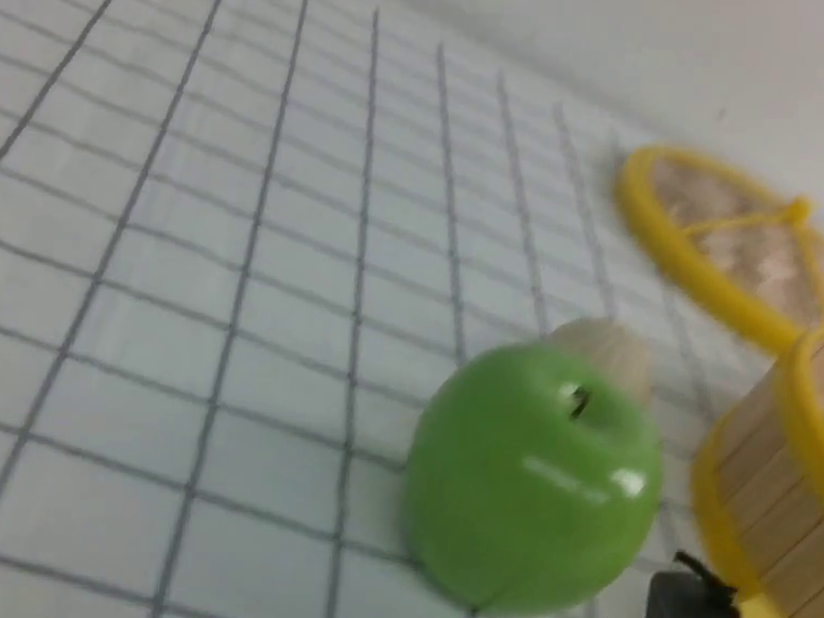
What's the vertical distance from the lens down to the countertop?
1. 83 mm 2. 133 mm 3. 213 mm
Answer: 3
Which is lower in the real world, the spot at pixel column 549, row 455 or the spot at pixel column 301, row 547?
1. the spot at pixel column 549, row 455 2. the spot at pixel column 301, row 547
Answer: 2
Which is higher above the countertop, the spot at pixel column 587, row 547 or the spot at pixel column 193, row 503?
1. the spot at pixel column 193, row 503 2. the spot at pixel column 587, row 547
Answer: 2
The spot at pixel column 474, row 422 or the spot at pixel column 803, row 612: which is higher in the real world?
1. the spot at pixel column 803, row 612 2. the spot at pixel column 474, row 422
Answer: 2
